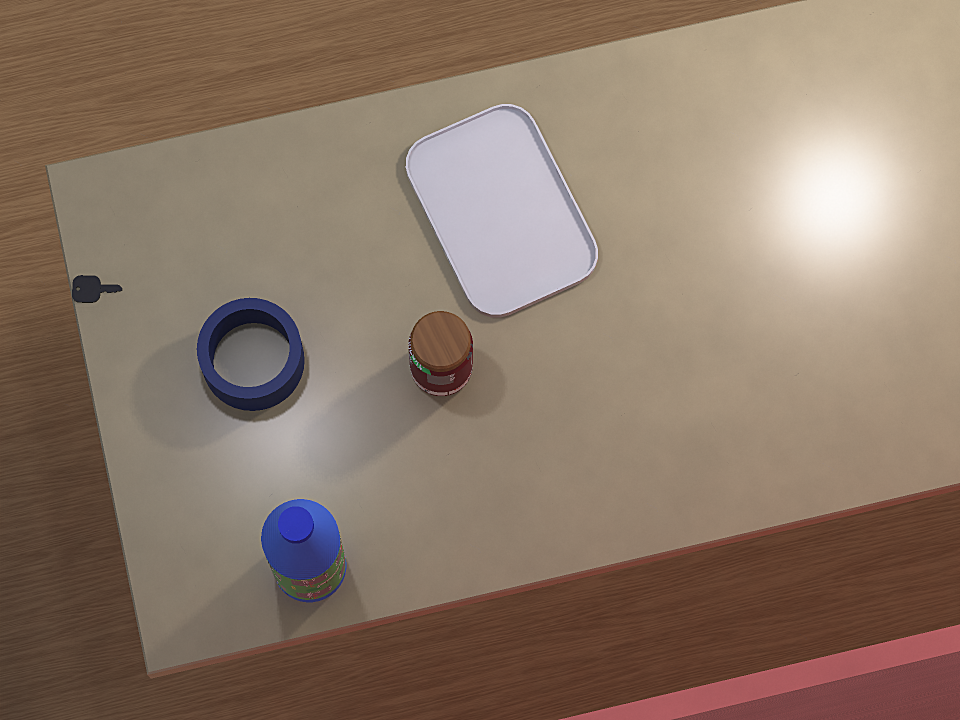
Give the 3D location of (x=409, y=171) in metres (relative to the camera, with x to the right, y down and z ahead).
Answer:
(-0.069, -0.184, 2.346)

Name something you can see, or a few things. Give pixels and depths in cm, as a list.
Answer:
- bottle [304,550]: 207.6 cm

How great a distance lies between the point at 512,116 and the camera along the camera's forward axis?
236.2 cm

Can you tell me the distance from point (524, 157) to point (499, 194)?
0.149ft

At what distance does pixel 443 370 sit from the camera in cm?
220.2

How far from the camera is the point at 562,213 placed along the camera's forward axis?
2336 mm

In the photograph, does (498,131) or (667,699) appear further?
(498,131)

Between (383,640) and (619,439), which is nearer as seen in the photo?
(619,439)

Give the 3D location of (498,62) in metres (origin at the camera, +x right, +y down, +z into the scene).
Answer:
(0.024, -0.384, 3.105)

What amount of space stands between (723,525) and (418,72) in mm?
1039

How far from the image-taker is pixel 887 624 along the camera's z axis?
291.8 cm

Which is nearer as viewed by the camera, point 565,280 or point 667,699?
point 667,699

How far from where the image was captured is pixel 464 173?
7.696 feet

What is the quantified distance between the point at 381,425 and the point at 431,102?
33.1cm

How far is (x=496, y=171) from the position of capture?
234.7cm

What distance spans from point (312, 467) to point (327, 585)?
0.136m

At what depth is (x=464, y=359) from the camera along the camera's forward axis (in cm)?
220.6

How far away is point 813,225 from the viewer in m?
2.338
